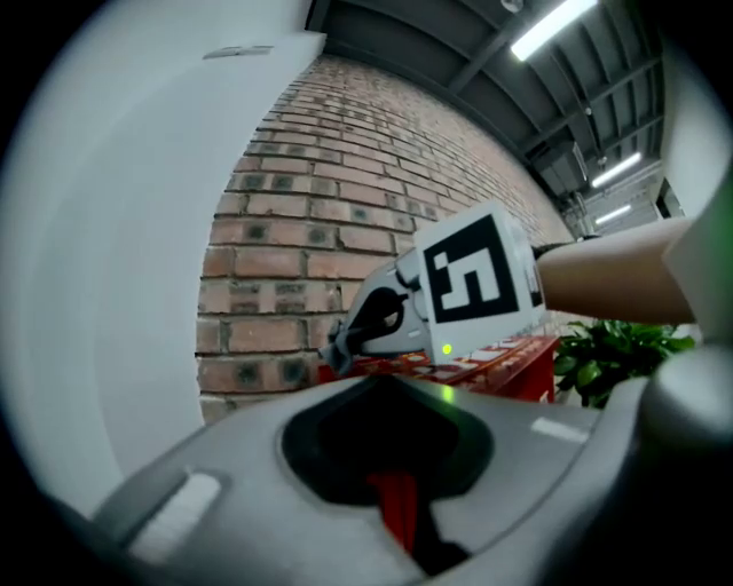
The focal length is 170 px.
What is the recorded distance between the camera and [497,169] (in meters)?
0.886

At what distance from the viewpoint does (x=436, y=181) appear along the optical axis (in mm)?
499

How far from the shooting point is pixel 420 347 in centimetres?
14.1

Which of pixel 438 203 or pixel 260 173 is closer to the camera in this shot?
pixel 260 173

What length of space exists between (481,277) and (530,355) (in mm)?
177

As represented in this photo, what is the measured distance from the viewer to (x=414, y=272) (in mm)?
121

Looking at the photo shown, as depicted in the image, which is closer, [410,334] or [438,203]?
[410,334]

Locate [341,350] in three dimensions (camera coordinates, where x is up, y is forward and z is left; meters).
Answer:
(-0.066, 0.180, 0.035)

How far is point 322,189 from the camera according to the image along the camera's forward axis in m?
0.327

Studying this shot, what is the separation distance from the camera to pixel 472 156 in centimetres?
74.5

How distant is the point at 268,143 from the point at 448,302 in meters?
0.511

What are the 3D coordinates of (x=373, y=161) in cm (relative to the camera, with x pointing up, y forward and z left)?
(35.2, 40.8, 0.1)

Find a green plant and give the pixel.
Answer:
[620, 348]

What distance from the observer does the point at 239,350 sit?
21.2 cm

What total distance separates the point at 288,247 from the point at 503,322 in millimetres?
305

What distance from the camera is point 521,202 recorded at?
3.016ft

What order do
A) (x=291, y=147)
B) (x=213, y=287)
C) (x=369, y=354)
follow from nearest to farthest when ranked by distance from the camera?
1. (x=369, y=354)
2. (x=213, y=287)
3. (x=291, y=147)

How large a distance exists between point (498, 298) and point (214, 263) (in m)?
0.353
